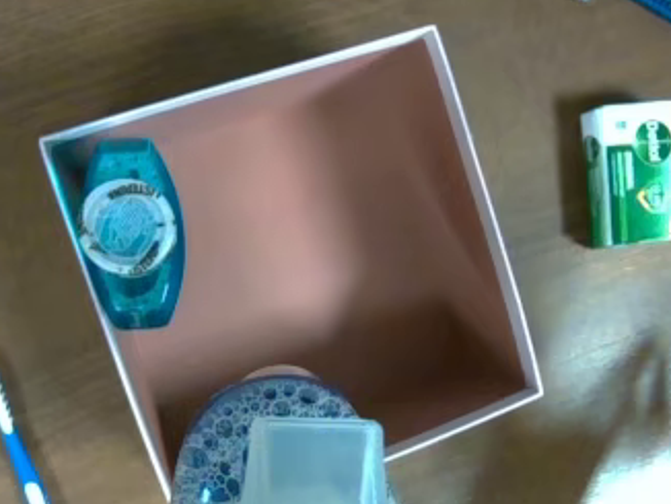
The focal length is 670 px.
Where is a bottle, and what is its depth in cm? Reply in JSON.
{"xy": [130, 239], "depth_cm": 21.5}
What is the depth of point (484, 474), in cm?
43.7
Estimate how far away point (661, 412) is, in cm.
45.8
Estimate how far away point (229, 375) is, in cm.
40.0
